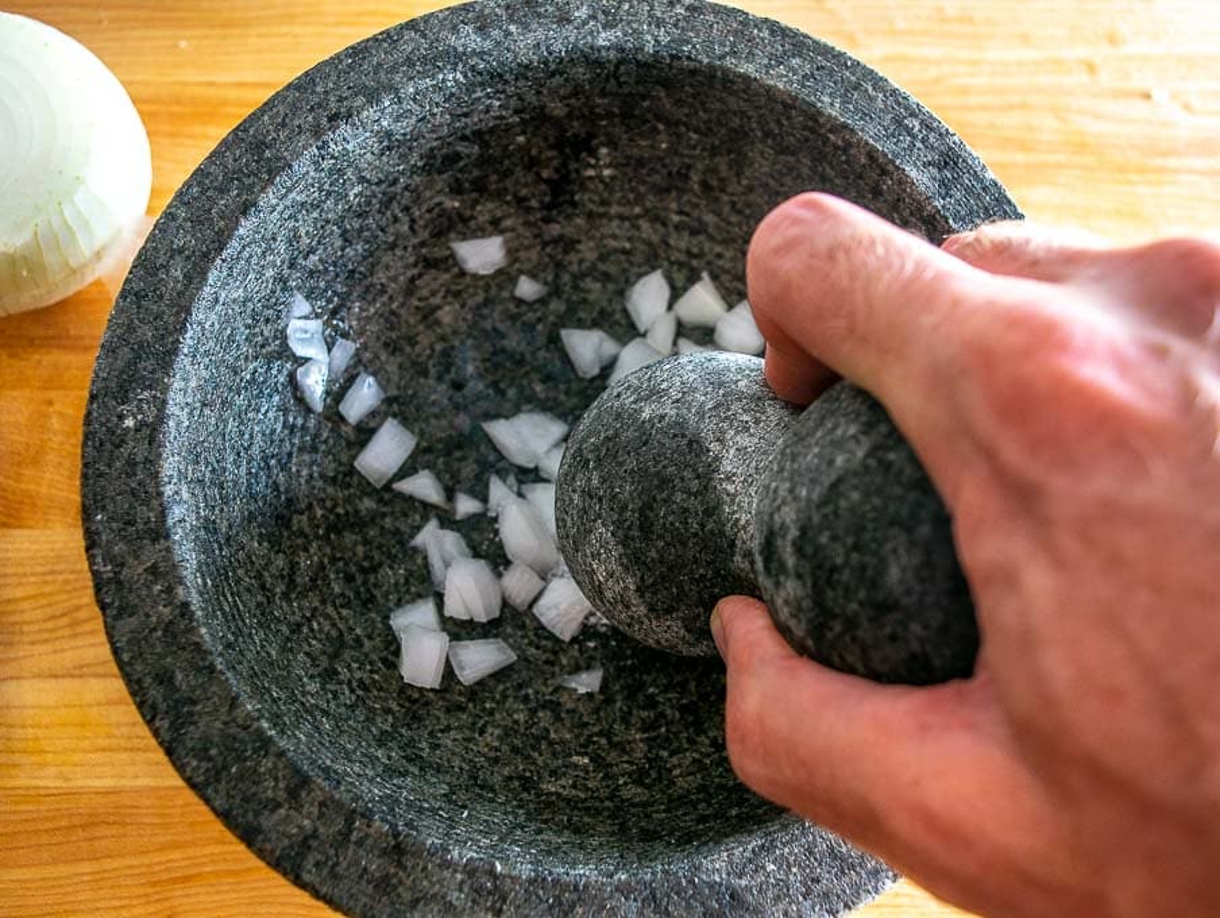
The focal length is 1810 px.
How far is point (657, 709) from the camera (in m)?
0.41
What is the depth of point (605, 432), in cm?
38.6
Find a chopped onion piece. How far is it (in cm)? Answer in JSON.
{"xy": [525, 436], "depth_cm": 44.1}
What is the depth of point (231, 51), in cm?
49.0
